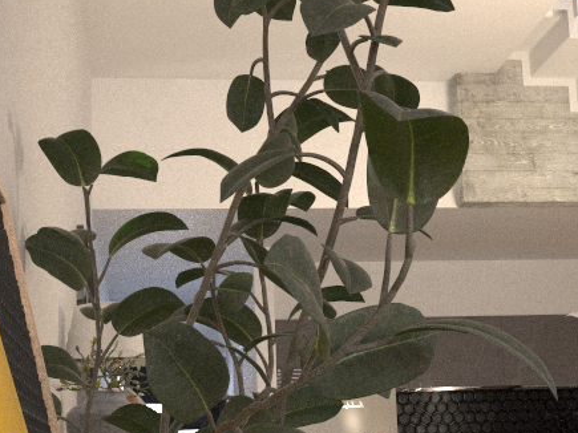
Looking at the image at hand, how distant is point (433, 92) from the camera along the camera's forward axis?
7493 millimetres

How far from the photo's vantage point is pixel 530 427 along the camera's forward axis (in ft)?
29.5

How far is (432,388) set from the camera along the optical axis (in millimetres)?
8686

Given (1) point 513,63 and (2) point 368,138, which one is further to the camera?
(1) point 513,63

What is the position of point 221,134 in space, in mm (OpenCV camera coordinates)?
(-415, -500, 7264)

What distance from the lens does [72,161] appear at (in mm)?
2860

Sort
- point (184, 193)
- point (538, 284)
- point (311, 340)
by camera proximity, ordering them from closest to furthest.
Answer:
1. point (311, 340)
2. point (184, 193)
3. point (538, 284)

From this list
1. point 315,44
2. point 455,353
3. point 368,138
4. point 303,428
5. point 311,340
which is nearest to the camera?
point 368,138

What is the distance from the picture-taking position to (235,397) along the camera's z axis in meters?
1.84

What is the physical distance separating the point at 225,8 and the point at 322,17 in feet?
1.52

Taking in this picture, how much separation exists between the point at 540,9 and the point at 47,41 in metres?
3.42

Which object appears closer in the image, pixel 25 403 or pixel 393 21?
pixel 25 403

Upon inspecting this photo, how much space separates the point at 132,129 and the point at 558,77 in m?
2.68

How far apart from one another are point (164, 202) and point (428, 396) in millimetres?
2968

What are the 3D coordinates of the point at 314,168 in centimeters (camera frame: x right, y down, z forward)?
(5, -10, 233)

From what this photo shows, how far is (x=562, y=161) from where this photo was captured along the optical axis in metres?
7.30

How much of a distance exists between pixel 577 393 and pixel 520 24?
144 inches

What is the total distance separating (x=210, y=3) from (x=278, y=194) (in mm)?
3861

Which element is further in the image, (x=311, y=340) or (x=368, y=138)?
(x=311, y=340)

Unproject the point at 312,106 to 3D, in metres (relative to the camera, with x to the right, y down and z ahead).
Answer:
(0.05, -0.24, 2.61)

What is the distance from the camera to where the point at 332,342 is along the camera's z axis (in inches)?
61.1

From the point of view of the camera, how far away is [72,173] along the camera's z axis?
288 centimetres

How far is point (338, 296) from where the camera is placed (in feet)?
8.91
